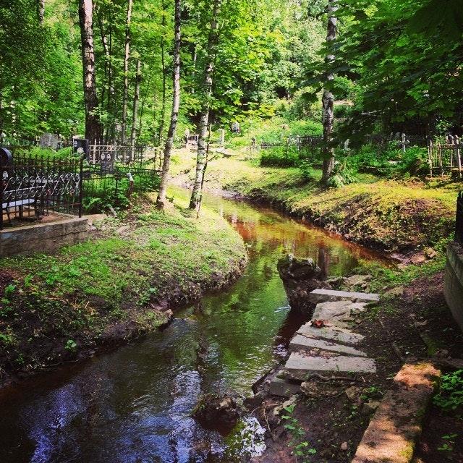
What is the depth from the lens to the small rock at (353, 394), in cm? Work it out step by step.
Opposite edges: (345, 393), (361, 393)
Real size parallel to the image plane ≈ 18.5 cm
Size in pixels = 361 - 345 = 16 px
Focal length ≈ 420 px
Distance = focal length × real size / size in pixels = 420 × 18.5 / 16 = 485.6 cm
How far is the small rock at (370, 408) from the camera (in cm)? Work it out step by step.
Opposite edges: (362, 405), (379, 405)
Real size parallel to the image plane ≈ 16.5 cm
Size in pixels = 379 - 362 = 17 px
Distance = focal length × real size / size in pixels = 420 × 16.5 / 17 = 407.6 cm
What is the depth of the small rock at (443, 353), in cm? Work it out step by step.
Opposite edges: (435, 353), (449, 353)
Real size parallel to the image plane ≈ 16.8 cm
Size in pixels = 449 - 435 = 14 px
Distance = focal length × real size / size in pixels = 420 × 16.8 / 14 = 504.0 cm
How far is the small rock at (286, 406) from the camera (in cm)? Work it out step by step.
Opposite edges: (272, 413), (297, 397)
Real size parallel to the image plane ≈ 36.6 cm
Size in pixels = √((297 - 272)² + (413 - 397)²) = 30 px
Distance = focal length × real size / size in pixels = 420 × 36.6 / 30 = 512.4 cm
